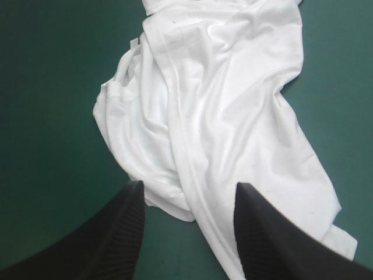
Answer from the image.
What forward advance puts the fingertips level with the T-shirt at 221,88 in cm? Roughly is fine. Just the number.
30
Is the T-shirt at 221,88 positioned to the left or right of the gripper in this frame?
right
